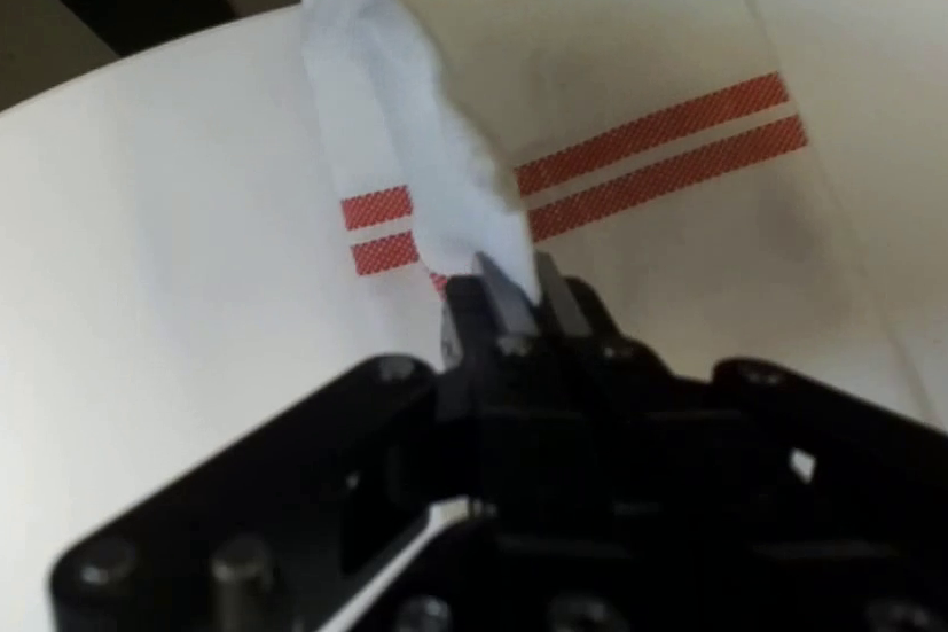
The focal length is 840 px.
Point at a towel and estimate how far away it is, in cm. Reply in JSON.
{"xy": [556, 108], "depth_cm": 26.3}
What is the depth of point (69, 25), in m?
1.17
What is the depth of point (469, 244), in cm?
17.9
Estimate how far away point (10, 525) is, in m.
0.27
